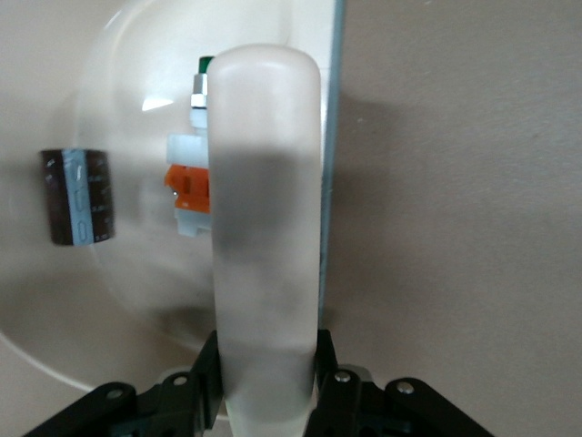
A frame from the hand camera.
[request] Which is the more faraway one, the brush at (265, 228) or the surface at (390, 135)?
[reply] the surface at (390, 135)
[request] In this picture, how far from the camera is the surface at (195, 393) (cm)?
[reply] 10.9 centimeters
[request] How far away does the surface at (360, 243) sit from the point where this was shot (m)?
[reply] 0.169 meters
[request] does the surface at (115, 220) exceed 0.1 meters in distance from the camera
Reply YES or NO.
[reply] YES
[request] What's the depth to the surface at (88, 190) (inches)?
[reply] 7.3 inches
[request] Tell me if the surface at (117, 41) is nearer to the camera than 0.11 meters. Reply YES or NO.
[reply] NO
